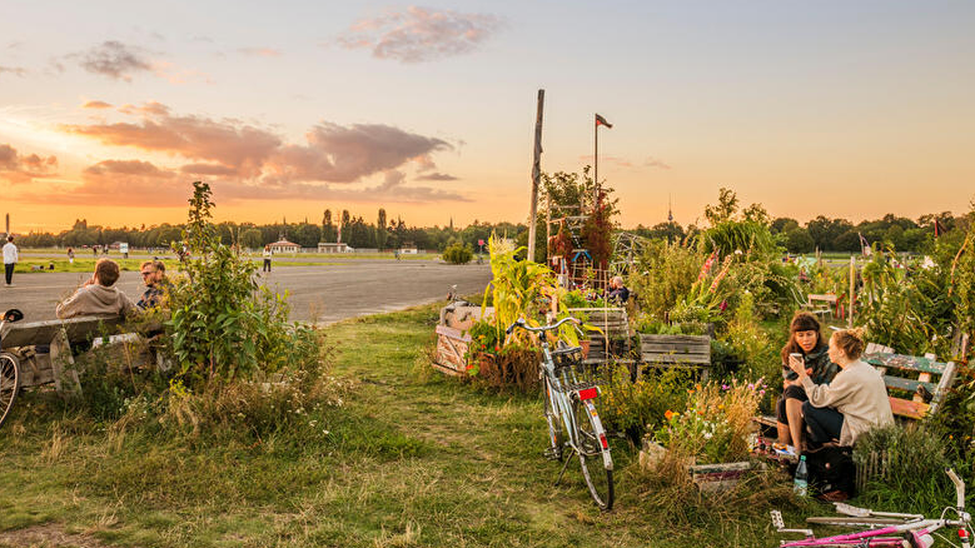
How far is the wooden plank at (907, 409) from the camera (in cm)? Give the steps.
Edge pixels: (889, 402), (928, 410)
Actual span: about 32.3 cm
Span in pixels = sqrt((928 - 889)^2 + (410 - 402)^2) = 40 px
Focal length: about 660 px
Distance = focal length * actual span / span in pixels = 660 * 32.3 / 40 = 532.9 cm
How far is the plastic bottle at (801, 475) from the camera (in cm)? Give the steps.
Edge pixels: (801, 454), (800, 495)
Actual span: about 30.7 cm
Span in pixels = sqrt((801 - 800)^2 + (495 - 454)^2) = 41 px
Distance = focal length * actual span / span in pixels = 660 * 30.7 / 41 = 494.2 cm
